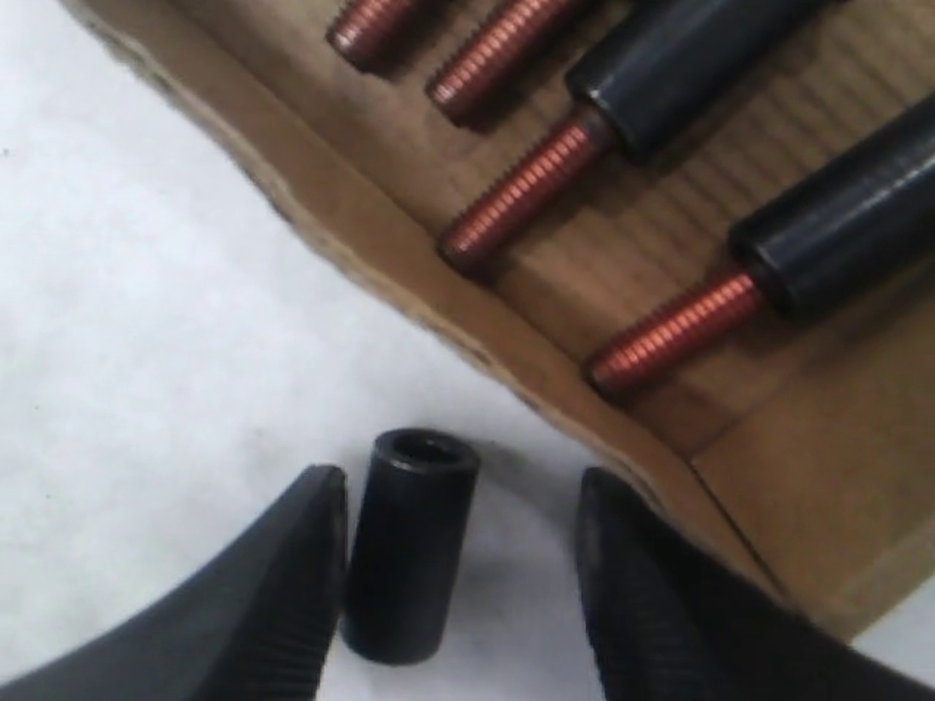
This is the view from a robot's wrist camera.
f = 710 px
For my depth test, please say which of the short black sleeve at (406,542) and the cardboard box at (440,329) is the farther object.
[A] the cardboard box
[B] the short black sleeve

B

